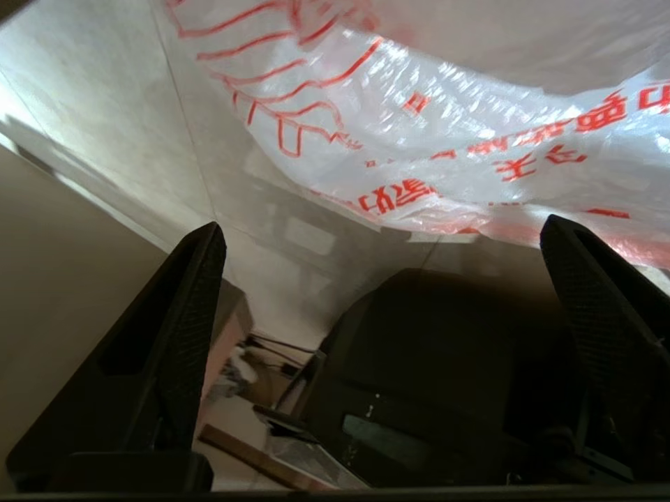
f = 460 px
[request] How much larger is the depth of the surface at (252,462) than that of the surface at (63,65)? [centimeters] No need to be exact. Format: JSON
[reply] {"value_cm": 80}
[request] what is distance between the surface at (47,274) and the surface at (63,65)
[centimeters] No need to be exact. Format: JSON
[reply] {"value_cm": 45}
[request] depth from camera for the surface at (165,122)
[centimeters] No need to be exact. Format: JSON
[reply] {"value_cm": 54}
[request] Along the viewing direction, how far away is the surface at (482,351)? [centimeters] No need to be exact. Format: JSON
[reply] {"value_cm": 42}
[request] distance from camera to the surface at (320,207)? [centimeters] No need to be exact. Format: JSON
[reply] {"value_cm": 54}
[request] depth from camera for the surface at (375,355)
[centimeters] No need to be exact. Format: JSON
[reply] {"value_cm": 44}
